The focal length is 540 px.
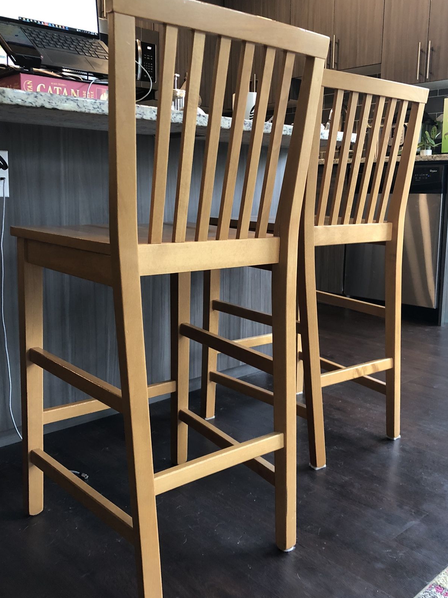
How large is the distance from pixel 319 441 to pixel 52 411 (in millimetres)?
676

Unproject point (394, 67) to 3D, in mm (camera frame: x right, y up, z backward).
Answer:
(1112, 1514, -3494)

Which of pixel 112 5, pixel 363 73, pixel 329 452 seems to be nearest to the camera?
pixel 112 5

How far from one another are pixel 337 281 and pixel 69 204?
91.9 inches

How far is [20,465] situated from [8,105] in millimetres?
907

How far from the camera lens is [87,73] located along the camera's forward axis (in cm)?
153

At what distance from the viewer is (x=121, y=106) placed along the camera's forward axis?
794mm

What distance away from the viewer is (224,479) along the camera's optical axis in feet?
4.53

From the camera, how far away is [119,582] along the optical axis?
1017 mm

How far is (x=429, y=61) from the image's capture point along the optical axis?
3.29m

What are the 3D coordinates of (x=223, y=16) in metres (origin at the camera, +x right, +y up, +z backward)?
(0.00, 0.43, -0.83)

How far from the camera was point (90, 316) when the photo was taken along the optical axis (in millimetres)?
1680

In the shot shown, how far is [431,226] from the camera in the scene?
117 inches

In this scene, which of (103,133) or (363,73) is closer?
(103,133)

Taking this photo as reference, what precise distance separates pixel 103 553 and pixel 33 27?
1.34 meters

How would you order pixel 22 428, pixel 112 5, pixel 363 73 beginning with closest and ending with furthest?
pixel 112 5 < pixel 22 428 < pixel 363 73

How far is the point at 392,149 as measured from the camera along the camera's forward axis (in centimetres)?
146

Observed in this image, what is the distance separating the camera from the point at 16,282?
4.93ft

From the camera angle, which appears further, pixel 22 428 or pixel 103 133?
pixel 103 133

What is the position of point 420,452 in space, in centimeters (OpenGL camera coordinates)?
(55, -43, -151)

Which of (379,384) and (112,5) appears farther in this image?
(379,384)

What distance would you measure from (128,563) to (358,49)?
3.62 meters

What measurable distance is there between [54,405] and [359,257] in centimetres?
232
